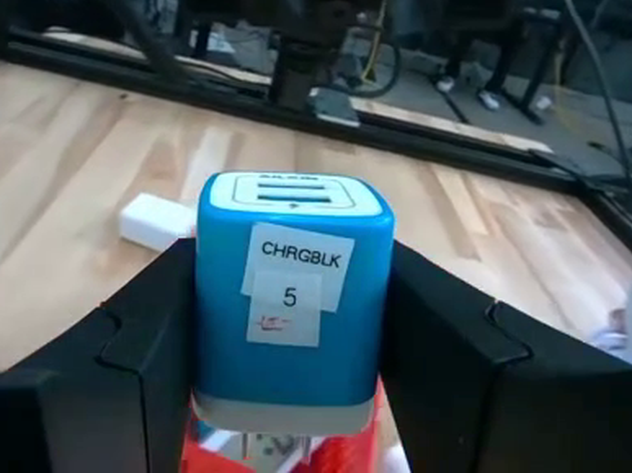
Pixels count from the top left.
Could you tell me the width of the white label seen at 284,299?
roughly 1.1 centimeters
